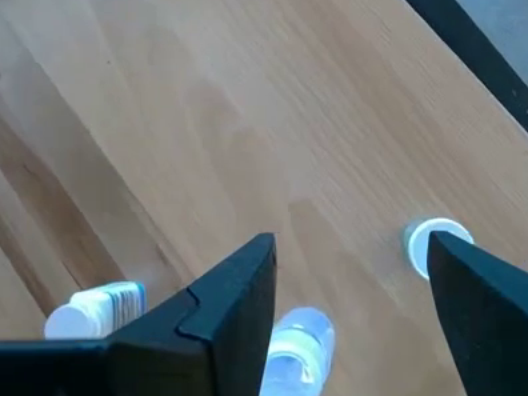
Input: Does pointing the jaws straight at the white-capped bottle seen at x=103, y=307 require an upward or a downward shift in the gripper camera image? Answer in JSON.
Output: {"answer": "down"}
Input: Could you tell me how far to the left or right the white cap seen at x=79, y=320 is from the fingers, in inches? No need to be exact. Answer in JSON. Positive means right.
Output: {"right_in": -8}
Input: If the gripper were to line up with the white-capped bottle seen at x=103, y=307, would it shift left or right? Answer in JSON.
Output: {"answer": "left"}
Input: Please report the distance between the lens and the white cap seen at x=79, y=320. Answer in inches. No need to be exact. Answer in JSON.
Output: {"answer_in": 13}
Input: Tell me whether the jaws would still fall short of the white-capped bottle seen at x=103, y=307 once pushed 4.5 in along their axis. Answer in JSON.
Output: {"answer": true}
